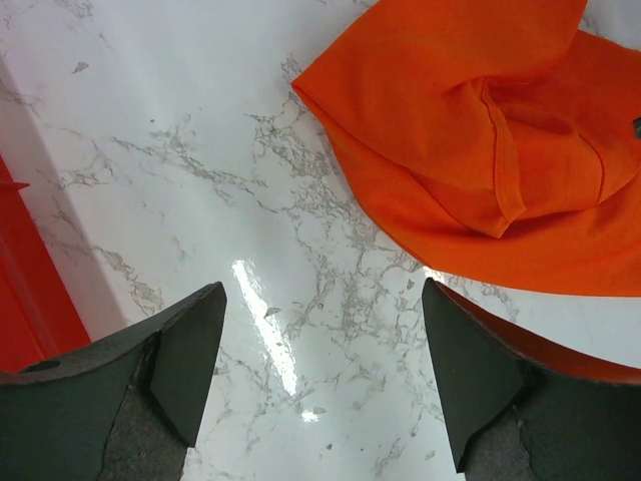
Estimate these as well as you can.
[request] Is the point at (x=476, y=436) more in the foreground than the point at (x=341, y=350)?
Options: No | Yes
[reply] Yes
[request] How far is the point at (x=443, y=30) to the point at (x=476, y=436)?
Options: 36 centimetres | 25 centimetres
[reply] 25 centimetres
[request] Estimate the camera's range to the point at (x=254, y=463).
Options: 20 centimetres | 32 centimetres | 12 centimetres
[reply] 32 centimetres
[request] Which one is less deep in the scene, the point at (x=400, y=317) or the point at (x=383, y=113)?
Options: the point at (x=383, y=113) | the point at (x=400, y=317)
[reply] the point at (x=383, y=113)
[request] So how far away from us is the point at (x=443, y=30) in this picture?
Options: 26 centimetres | 17 centimetres | 39 centimetres | 60 centimetres
[reply] 26 centimetres
